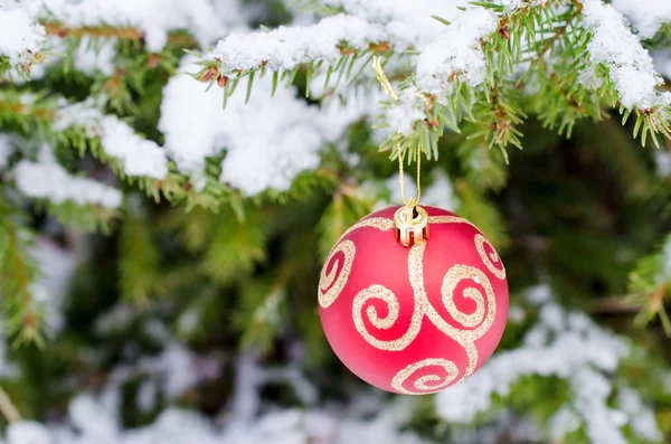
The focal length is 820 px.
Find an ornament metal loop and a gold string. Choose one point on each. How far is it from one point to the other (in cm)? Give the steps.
Ornament metal loop: pixel (410, 224), depth ≈ 25.6 cm
Gold string: pixel (400, 158), depth ≈ 24.5 cm
Offset in the image plane ≈ 2.0 cm
Depth offset = 25.6 - 24.5 = 1.1 cm
Distance = √(offset in the image plane² + depth offset²) = √(2.0² + 1.1²) = 2.3 cm
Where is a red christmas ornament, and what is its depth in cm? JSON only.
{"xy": [413, 299], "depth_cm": 25.3}
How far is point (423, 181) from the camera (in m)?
0.339
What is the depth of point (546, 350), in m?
0.357
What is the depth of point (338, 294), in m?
0.265
